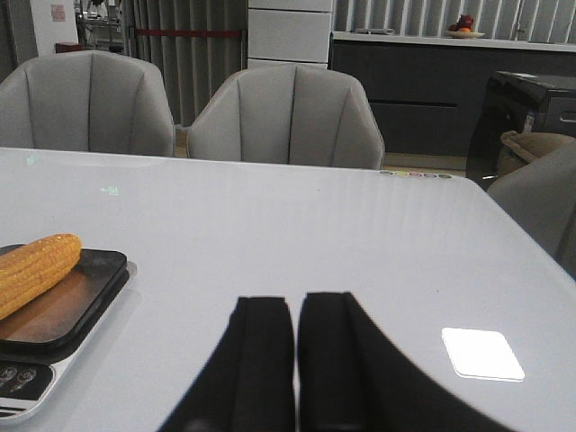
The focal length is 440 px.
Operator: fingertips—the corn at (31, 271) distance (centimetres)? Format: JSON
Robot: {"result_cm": 32.4}
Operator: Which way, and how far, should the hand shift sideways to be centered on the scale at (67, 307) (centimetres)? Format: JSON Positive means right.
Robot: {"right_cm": -18.4}
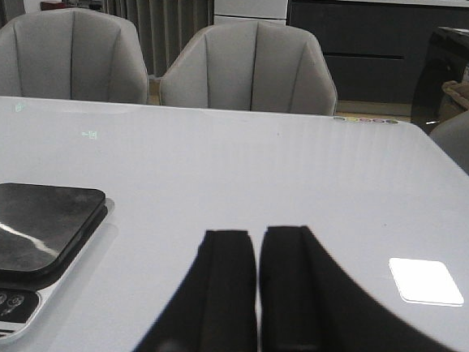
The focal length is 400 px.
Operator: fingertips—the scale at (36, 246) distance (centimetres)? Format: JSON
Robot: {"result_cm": 31.4}
